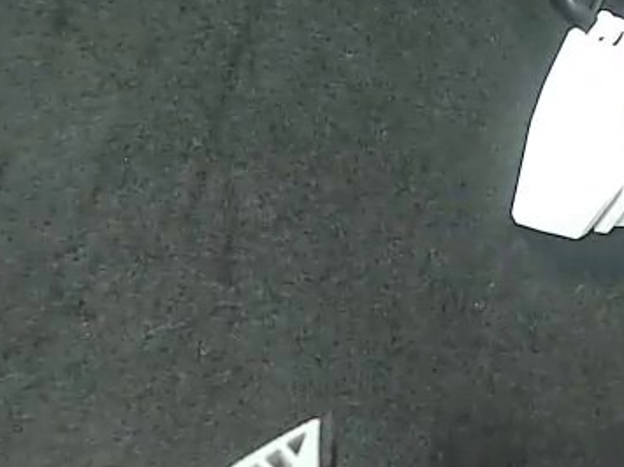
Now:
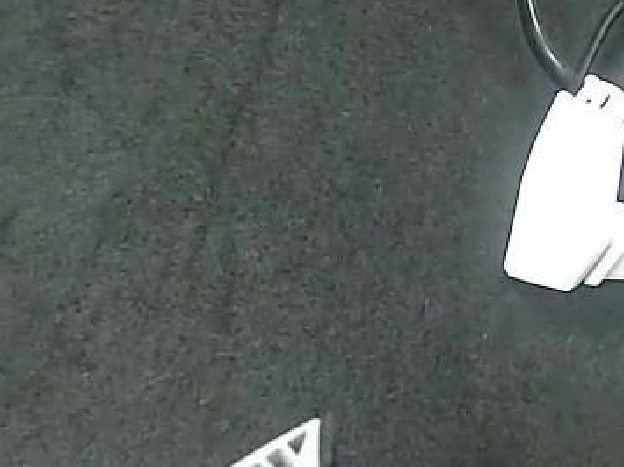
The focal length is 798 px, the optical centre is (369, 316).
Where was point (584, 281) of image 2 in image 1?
[594, 228]
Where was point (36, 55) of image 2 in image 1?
out of view
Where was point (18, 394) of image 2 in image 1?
[16, 344]
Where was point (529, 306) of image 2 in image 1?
[537, 254]
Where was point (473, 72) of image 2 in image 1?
[481, 11]
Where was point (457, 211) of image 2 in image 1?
[464, 156]
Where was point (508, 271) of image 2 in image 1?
[516, 218]
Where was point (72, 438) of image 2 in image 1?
[72, 388]
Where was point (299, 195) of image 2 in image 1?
[301, 140]
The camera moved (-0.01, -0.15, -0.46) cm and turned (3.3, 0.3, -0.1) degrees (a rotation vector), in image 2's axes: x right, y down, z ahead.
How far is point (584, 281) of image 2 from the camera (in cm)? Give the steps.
Match in image 1: (594, 228)
Lens distortion: small
Corrected for the turn = (594, 228) rotated by (-3.3, -0.3, 0.1) degrees = (589, 275)
Shift in y = 275 - 281 = -6 px, too small to triangulate
Depth by eye ≈ 22.2 cm
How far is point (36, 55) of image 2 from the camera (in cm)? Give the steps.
Match in image 1: out of view, so can't triangulate
Depth by eye ≈ 24.0 cm
